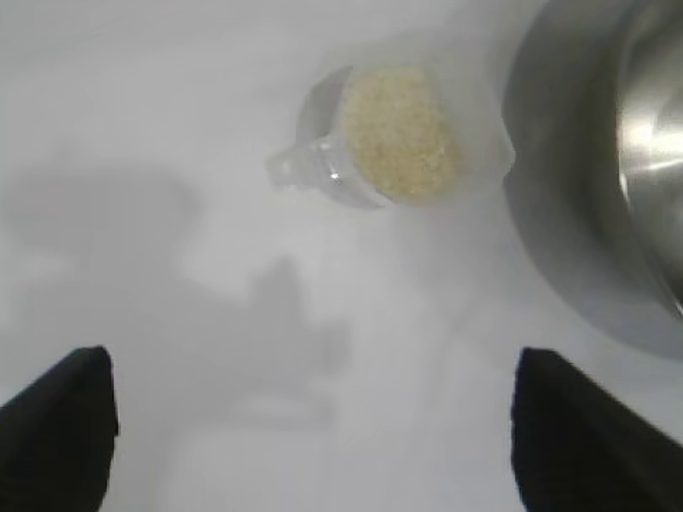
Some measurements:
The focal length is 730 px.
Measured from the camera, the closer of point column 446, row 80 and point column 23, row 427 is point column 23, row 427.
The camera is separated from point column 182, row 255 by 0.329 m.
Between point column 673, row 408 and point column 7, row 157, the one lying at greater depth is point column 673, row 408.
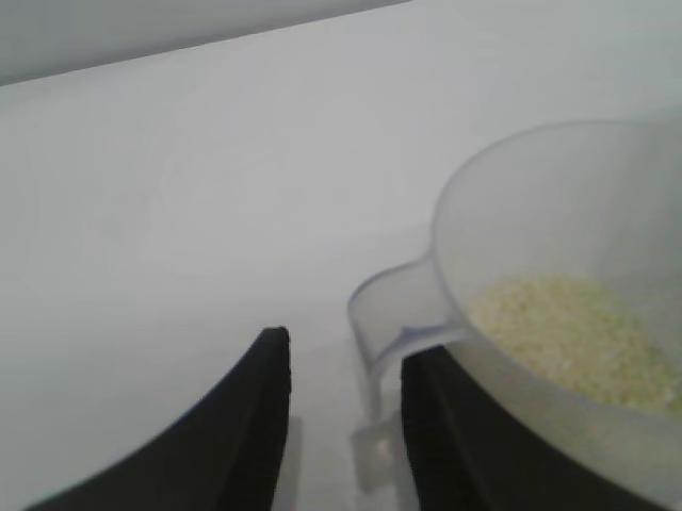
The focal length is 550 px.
Measured from the camera, the closer of point column 159, row 382 and point column 233, row 386 is point column 233, row 386.
The camera is separated from point column 493, row 481 by 0.067 m.
Between point column 184, row 251 and point column 134, row 162, the one lying at greater depth is point column 134, row 162.
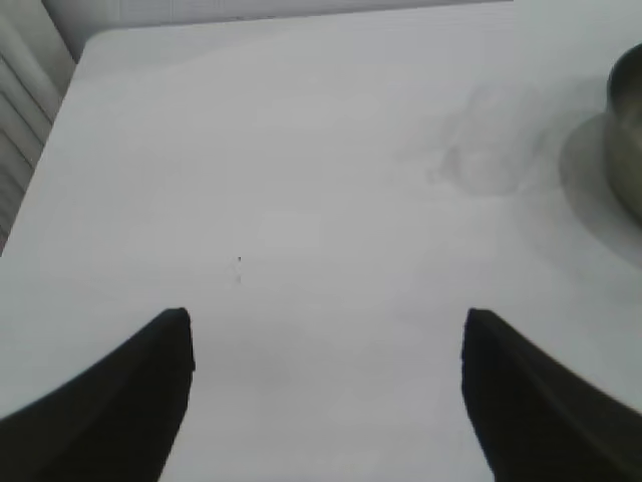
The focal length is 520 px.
Measured from the camera, the closer of point column 577, row 18 and point column 344, row 243 is point column 344, row 243.
The camera is separated from point column 114, row 53 by 0.593 m.
Between point column 278, row 221 and point column 47, row 94, the one lying at greater depth is point column 47, row 94.
